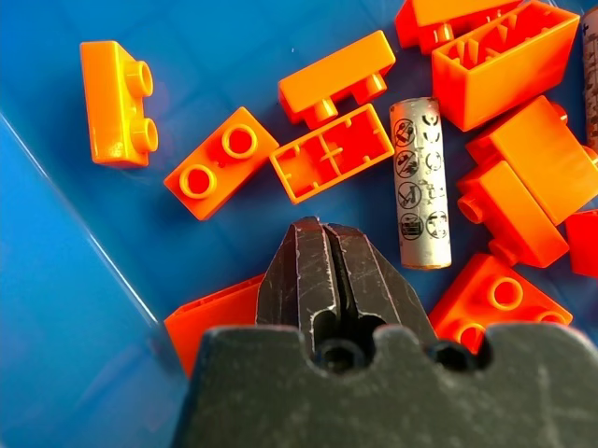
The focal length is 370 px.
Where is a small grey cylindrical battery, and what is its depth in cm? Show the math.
Position in the image: (420, 182)
Endpoints: (414, 99), (427, 269)
Apparent size = √((427 - 414)² + (269 - 99)²) = 170 px
True size ≈ 4.7 cm
Distance = focal length × true size / apparent size = 370 × 4.7 / 170 = 10.2 cm
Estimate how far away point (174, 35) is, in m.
0.113
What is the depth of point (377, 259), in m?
0.080
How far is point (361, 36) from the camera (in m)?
0.114
